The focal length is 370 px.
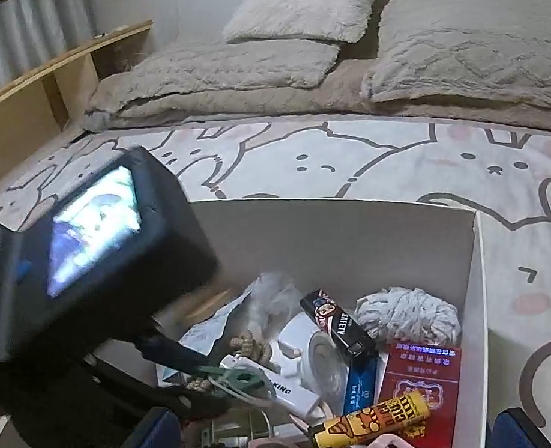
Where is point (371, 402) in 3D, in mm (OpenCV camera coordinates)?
(67, 126, 235)

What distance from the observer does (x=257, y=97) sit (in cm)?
85.8

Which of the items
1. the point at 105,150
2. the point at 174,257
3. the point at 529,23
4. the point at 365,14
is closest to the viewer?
the point at 174,257

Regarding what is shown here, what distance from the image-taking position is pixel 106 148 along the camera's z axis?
0.95m

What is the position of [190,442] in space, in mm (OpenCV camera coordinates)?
(-61, 136, 206)

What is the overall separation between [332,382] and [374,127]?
538 mm

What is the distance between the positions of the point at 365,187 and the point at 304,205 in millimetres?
239

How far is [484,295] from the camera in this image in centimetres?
17.5

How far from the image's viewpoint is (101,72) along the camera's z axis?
4.371 feet

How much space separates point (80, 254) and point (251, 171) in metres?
0.53

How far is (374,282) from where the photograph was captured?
29.6cm

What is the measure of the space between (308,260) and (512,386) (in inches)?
7.80

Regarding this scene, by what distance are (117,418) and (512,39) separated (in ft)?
2.86

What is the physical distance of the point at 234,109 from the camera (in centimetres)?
88.8

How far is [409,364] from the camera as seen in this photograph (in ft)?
0.79

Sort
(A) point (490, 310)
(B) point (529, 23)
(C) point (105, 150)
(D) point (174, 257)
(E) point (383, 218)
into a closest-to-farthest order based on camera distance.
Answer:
(D) point (174, 257), (E) point (383, 218), (A) point (490, 310), (B) point (529, 23), (C) point (105, 150)

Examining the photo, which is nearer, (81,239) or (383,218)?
(81,239)

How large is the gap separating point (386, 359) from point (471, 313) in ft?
0.27

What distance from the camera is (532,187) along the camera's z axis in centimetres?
42.6

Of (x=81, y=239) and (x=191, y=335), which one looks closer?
(x=81, y=239)

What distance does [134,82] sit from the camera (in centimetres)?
99.1

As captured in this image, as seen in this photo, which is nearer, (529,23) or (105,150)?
(529,23)

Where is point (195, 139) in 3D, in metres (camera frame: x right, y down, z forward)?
(-0.184, -0.197, 0.827)
